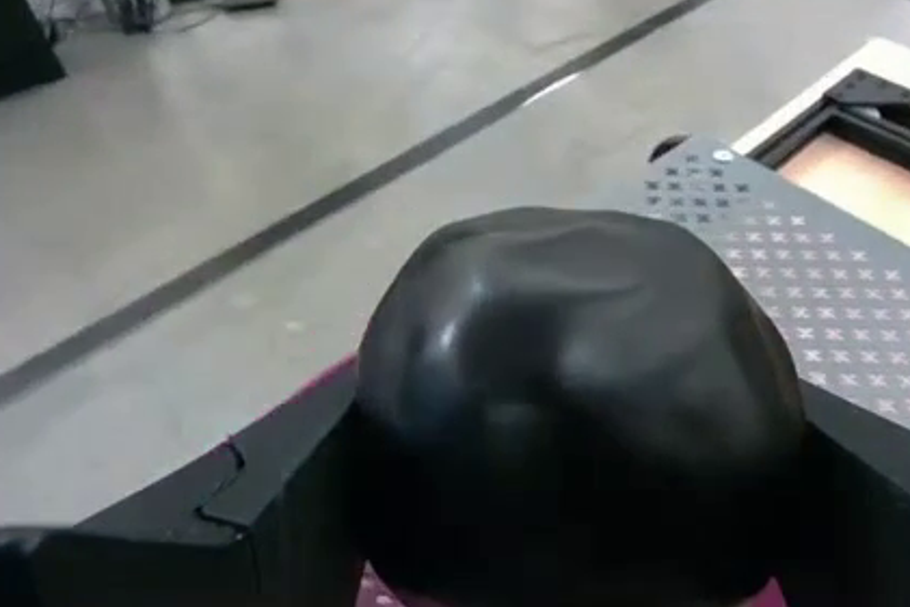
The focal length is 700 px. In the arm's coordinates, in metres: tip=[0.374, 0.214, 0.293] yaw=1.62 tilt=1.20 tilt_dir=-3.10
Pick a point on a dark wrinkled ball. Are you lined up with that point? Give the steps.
Dark wrinkled ball: pixel (582, 422)
Spot straight below the gripper: (559, 385)
Offset right in the image ≈ -0.001 m
Offset up in the image ≈ -0.027 m
Image right, in the arm's axes = (cos(yaw), sin(yaw)) = (cos(1.62), sin(1.62)) = (-0.049, 0.999)
Image up, in the arm's axes = (-sin(yaw), cos(yaw)) = (-0.999, -0.049)
Move = offset right · image right + offset up · image up = -0.001 · (-0.049, 0.999) + (-0.027) · (-0.999, -0.049) = (0.027, 0.000) m
Goal = tip + move = (0.374, 0.214) + (0.027, 0.000) = (0.401, 0.214) m
Length of the move = √(0.027² + 0.000²) = 0.027 m
Lined up (within 0.02 m)? 0.027 ≥ 0.02, so no
